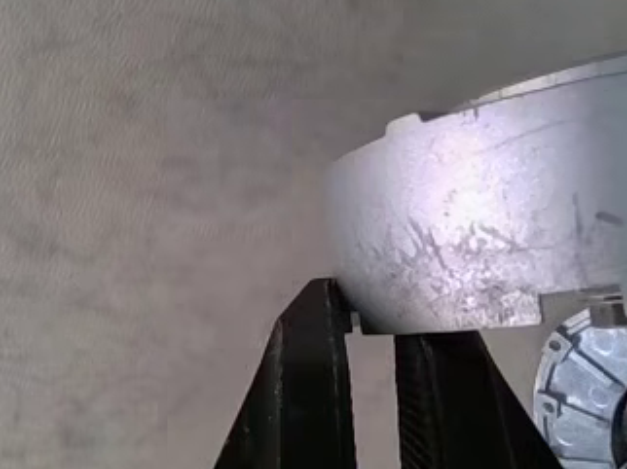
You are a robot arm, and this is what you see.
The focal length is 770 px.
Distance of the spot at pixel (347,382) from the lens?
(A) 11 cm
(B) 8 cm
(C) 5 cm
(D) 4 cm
(B)
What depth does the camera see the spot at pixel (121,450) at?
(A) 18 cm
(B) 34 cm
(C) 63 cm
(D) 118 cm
(A)
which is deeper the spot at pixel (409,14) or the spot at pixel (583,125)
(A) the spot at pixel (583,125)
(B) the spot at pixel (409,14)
(B)
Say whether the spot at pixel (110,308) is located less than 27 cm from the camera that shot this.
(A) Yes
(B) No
(A)
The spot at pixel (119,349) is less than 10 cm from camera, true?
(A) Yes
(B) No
(B)
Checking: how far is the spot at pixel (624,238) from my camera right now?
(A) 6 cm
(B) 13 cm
(A)
